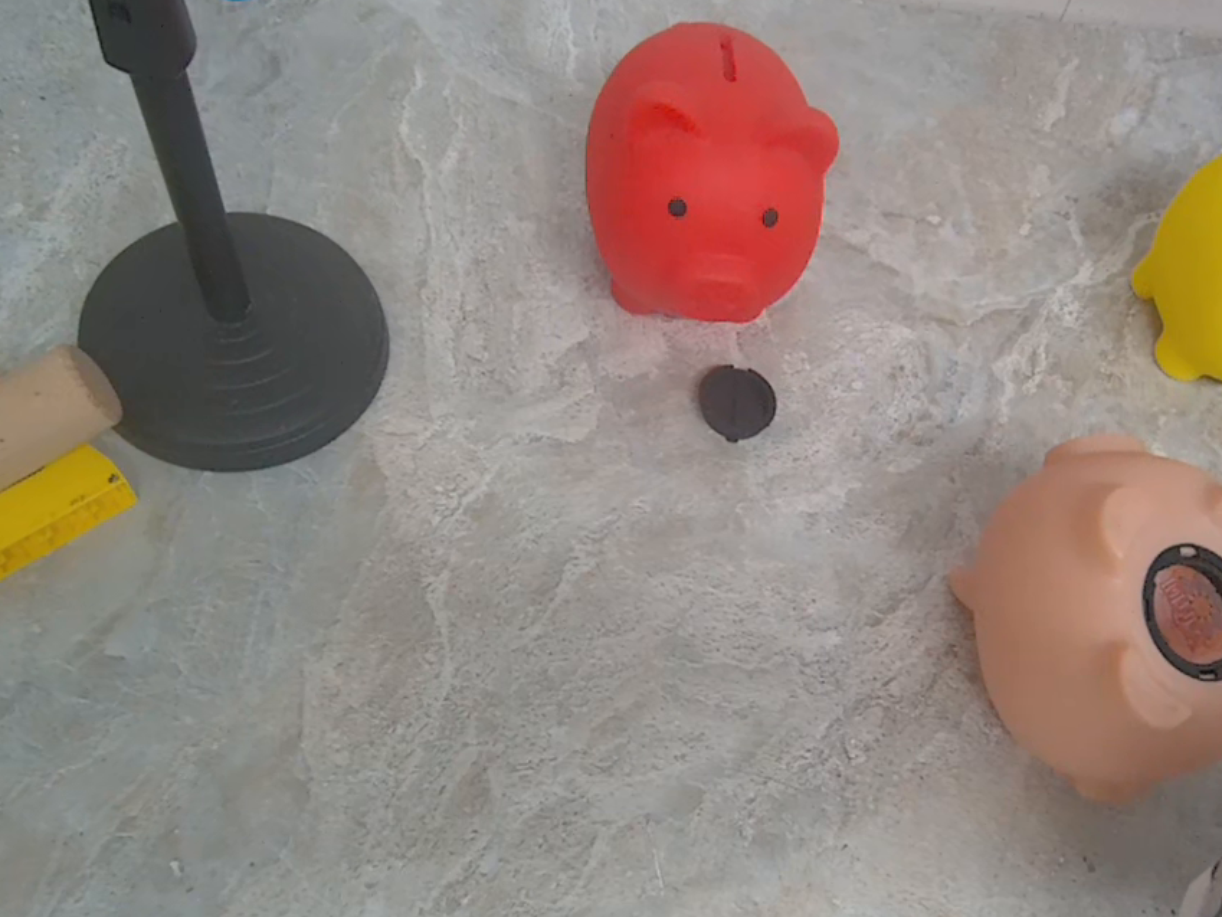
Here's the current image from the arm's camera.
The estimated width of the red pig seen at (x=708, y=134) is 0.095 m.
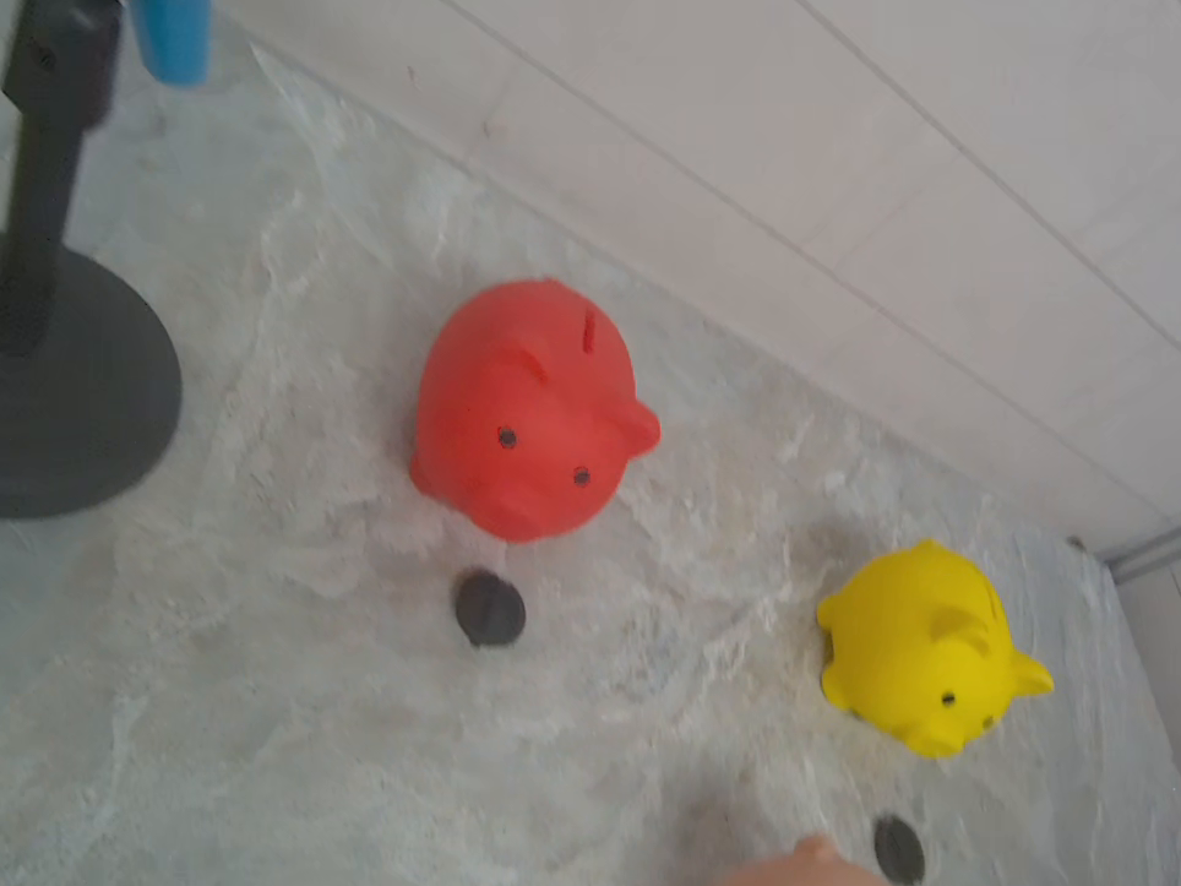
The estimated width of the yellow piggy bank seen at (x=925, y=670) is 0.108 m.
